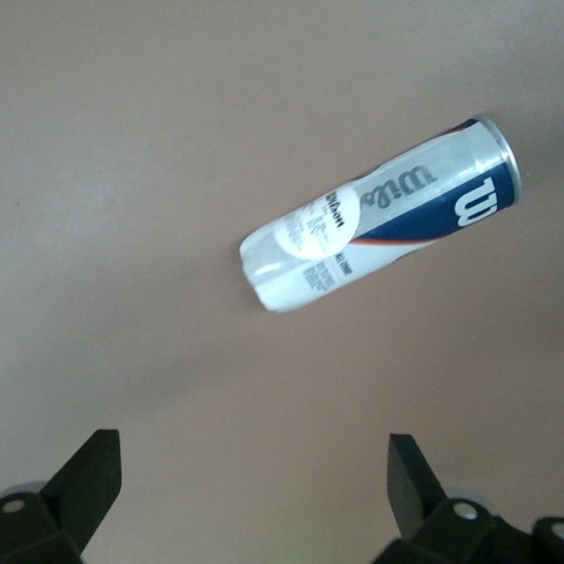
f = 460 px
will need to grip the Wilson can at x=452, y=181, how wide is it
(A) 141 millimetres (B) 297 millimetres (C) 67 millimetres
Answer:
(C)
What is the distance between the Wilson can at x=452, y=181 and the label at x=315, y=232, measured point to point?
(A) 187 millimetres (B) 103 millimetres
Answer:
(B)
Ignore everything else; how wide is the label at x=315, y=232?
(A) 140 millimetres (B) 64 millimetres
Answer:
(B)
Measure the Wilson can at x=452, y=181 for me, longest side.
(A) 334 millimetres (B) 208 millimetres
Answer:
(B)
